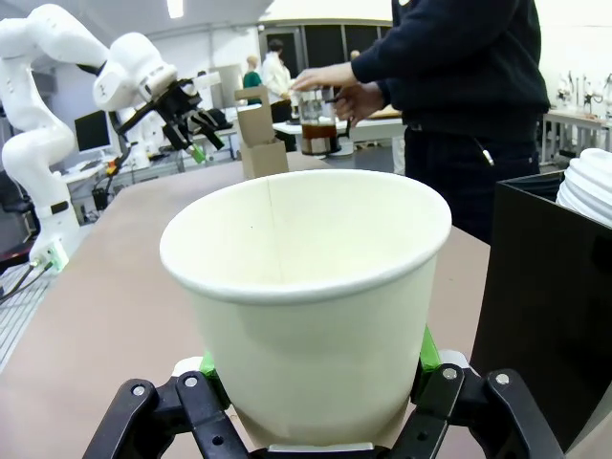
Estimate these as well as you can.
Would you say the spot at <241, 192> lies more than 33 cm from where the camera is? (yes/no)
No.

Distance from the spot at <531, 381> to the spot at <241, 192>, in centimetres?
19.7 cm.

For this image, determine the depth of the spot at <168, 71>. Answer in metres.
0.616 m.

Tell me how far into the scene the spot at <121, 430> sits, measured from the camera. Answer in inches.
3.0 in.

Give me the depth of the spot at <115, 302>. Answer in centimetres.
37.9 cm.

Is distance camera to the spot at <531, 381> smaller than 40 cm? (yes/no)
Yes.

